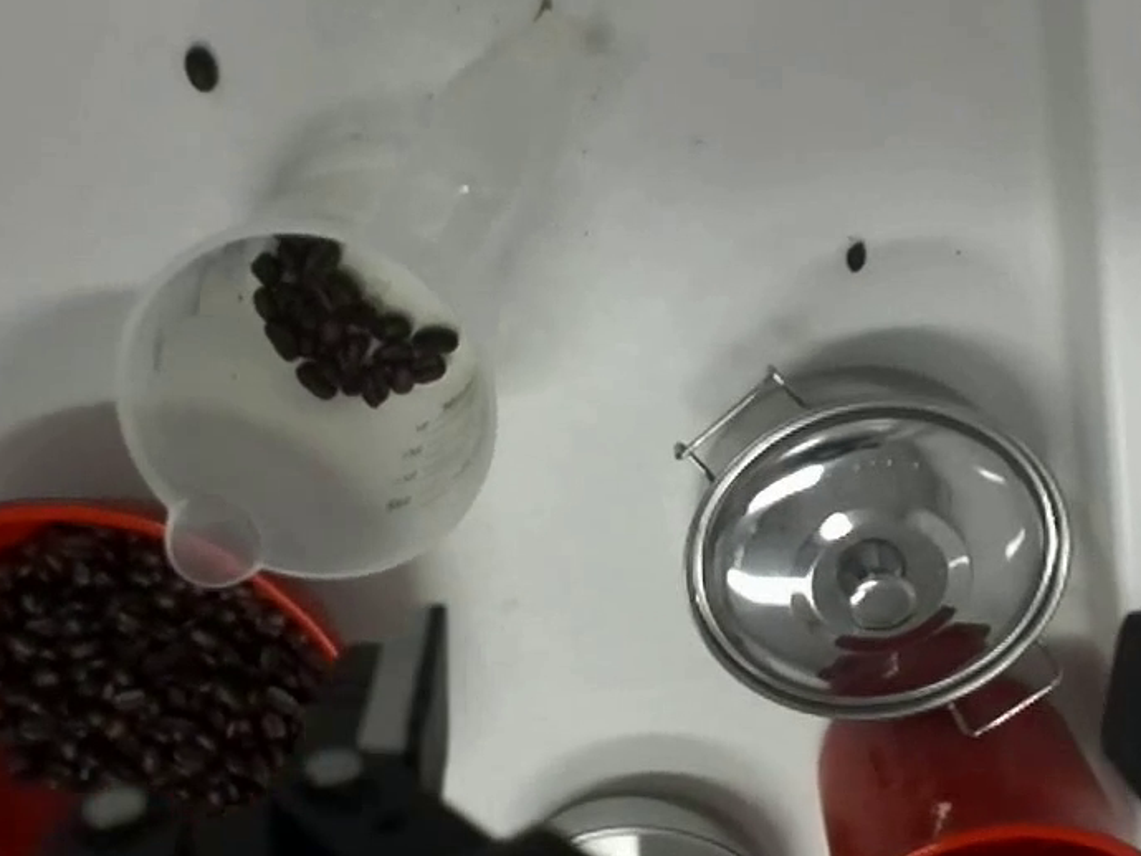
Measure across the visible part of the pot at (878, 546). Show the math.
Actual size ≈ 10.3 cm
Edges: (692, 528), (1068, 566)
Apparent size = √((1068 − 692)² + (566 − 528)²) = 378 px
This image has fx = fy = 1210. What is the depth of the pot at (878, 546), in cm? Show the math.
Distance = focal length × actual size ÷ apparent size = 1210 × 10.3 ÷ 378 = 33.0 cm
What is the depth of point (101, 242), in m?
0.332
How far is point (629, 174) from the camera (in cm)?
31.5
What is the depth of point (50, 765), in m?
0.395
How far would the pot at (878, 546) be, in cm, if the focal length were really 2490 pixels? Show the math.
Distance = focal length × actual size ÷ apparent size = 2490 × 10.3 ÷ 378 = 67.8 cm
